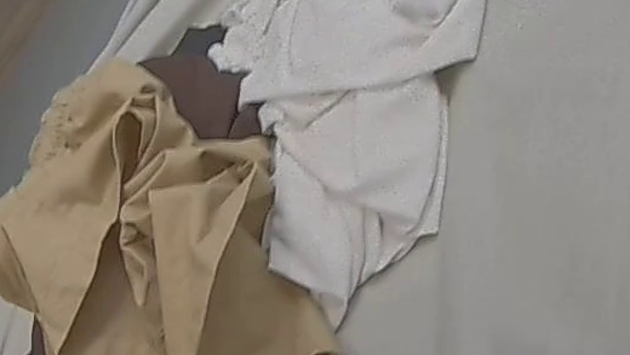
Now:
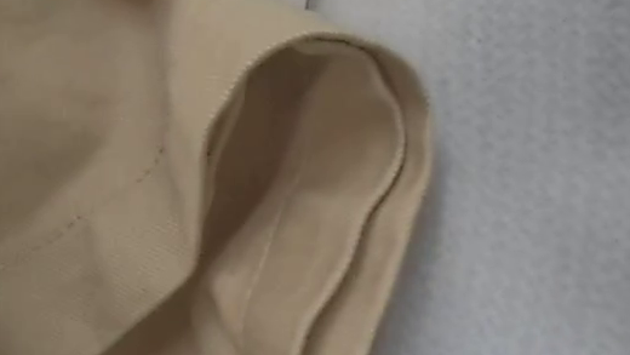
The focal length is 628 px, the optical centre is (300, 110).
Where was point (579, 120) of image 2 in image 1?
out of view
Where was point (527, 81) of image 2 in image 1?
out of view
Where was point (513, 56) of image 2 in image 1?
out of view
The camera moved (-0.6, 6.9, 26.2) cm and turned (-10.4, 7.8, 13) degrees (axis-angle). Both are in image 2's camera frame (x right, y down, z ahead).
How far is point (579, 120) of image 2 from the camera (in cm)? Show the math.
In image 1: out of view, so can't triangulate
Depth by eye ~ 6.8 cm
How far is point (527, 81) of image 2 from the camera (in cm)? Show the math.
In image 1: out of view, so can't triangulate
Depth by eye ~ 7.4 cm
